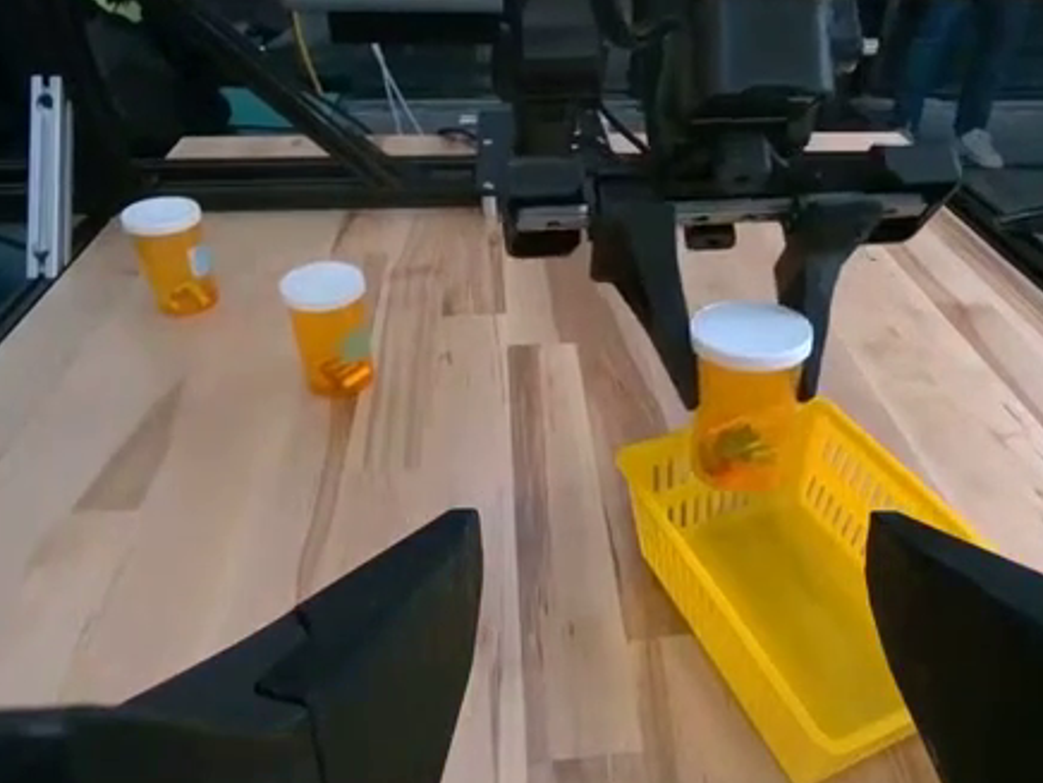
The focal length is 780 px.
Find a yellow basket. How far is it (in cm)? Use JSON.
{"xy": [754, 556], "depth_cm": 36.7}
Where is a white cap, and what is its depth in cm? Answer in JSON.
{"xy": [749, 334], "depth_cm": 28.3}
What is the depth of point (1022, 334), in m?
0.538
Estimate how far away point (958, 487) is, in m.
0.412
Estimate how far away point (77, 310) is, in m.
0.516
